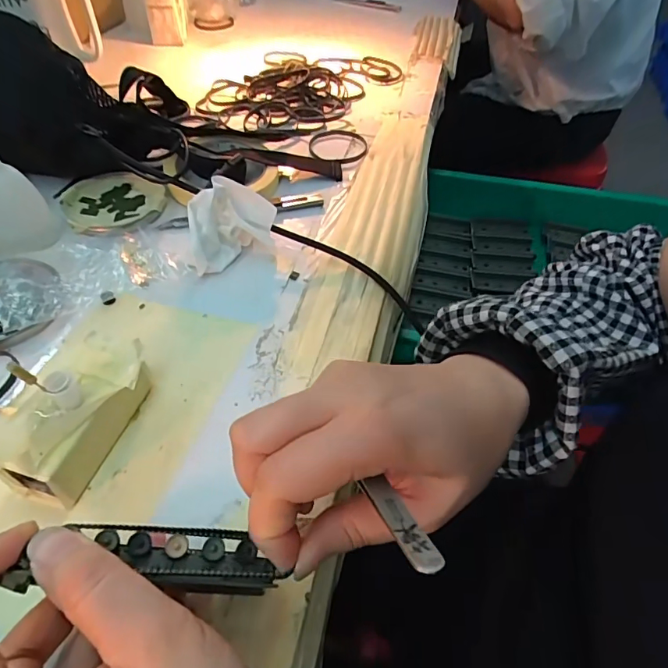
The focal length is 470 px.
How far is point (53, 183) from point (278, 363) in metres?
0.29

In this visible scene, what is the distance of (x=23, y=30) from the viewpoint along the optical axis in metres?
0.40

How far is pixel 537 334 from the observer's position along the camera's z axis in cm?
21.6

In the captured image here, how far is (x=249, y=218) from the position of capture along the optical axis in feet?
1.17

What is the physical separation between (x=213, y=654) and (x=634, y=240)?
0.34 meters

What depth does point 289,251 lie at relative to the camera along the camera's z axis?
0.37 metres

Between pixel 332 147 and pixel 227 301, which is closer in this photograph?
pixel 227 301

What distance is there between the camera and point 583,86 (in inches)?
35.30

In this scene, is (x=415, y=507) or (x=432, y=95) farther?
(x=432, y=95)

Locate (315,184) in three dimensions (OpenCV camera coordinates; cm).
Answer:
(-1.7, -13.9, 43.6)

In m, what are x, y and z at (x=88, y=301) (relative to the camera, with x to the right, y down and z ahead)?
(-0.164, -0.022, 0.312)

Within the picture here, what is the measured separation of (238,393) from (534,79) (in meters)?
0.93

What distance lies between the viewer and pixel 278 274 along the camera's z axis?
0.35m

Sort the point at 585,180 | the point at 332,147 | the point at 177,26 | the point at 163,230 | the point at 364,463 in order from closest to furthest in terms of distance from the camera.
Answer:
the point at 364,463
the point at 163,230
the point at 332,147
the point at 177,26
the point at 585,180

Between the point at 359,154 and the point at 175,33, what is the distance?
15.03 inches

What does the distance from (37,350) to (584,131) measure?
3.680 ft

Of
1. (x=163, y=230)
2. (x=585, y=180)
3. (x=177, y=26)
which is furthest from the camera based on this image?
(x=585, y=180)

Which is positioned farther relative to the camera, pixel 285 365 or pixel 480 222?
pixel 480 222

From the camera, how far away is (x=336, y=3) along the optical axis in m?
0.90

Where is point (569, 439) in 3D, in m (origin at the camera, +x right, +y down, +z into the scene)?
(0.109, 0.049, 0.218)

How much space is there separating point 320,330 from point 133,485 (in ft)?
0.47

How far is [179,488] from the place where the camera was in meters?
0.24

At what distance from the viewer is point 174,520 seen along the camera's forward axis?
23.1 centimetres
